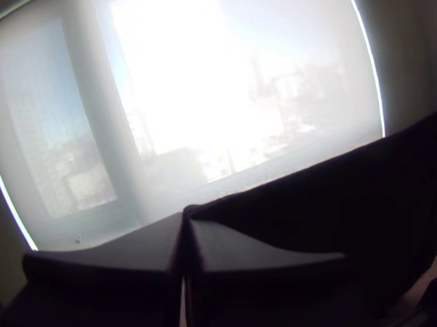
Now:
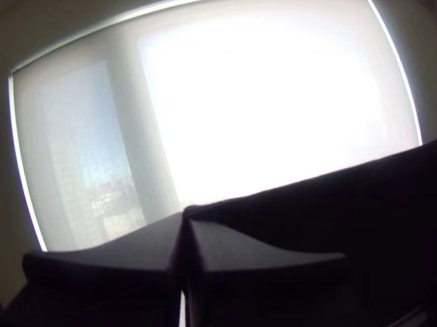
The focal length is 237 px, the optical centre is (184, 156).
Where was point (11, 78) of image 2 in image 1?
out of view
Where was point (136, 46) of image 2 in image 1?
[91, 4]
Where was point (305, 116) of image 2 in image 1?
[261, 65]
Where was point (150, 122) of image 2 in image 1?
[107, 76]
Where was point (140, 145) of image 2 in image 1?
[98, 100]
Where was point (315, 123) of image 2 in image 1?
[272, 71]
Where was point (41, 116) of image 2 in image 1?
[0, 84]
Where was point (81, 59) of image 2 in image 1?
[37, 22]
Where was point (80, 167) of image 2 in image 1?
[41, 128]
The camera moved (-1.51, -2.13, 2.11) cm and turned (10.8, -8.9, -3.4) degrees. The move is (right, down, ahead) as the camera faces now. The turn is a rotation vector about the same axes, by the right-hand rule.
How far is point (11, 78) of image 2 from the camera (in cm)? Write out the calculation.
In image 1: out of view, so can't triangulate
Depth by eye ≈ 91.6 cm
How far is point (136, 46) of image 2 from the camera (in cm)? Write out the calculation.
In image 1: (91, 4)
Lens distortion: too large to triangulate
Depth by eye ≈ 87.9 cm
